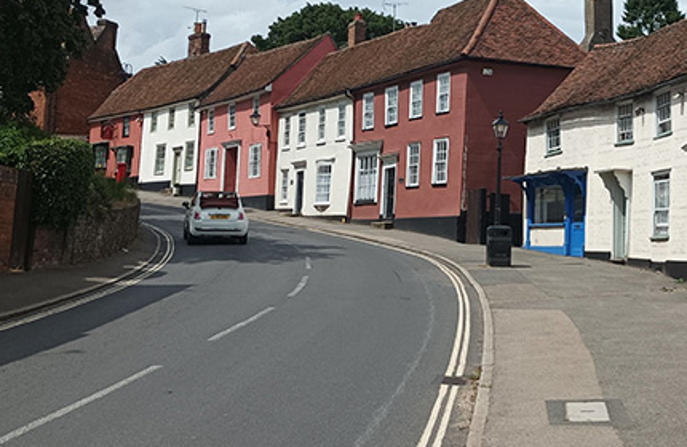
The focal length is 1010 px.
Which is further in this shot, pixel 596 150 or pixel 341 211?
pixel 341 211

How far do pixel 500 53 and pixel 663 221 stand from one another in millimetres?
14372

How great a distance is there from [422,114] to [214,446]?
34.1 m

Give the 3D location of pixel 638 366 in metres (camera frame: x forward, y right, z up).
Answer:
(13.24, 3.90, -1.90)

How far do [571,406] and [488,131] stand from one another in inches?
1151

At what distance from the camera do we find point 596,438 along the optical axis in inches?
379

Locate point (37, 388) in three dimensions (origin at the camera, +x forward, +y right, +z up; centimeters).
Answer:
(1187, -328, -176)

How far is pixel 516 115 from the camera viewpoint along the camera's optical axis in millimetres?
40337

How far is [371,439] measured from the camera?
9.74 metres

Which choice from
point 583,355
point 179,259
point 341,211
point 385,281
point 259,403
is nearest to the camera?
point 259,403

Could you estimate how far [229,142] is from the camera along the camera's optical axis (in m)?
60.1

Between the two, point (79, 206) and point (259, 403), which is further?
point (79, 206)

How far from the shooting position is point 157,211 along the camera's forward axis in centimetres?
4991

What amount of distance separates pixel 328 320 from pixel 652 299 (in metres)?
7.72

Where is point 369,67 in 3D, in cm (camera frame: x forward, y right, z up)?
(4828, 127, 746)

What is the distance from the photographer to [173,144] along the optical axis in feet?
217

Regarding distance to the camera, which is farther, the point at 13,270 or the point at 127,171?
the point at 127,171

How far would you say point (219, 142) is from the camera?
2411 inches

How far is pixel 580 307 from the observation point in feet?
64.5

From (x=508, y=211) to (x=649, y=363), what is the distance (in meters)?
25.2

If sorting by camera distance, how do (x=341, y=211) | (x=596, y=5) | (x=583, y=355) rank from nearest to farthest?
(x=583, y=355), (x=596, y=5), (x=341, y=211)

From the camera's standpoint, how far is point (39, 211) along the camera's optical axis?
25.0 metres

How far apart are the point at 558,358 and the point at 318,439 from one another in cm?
541
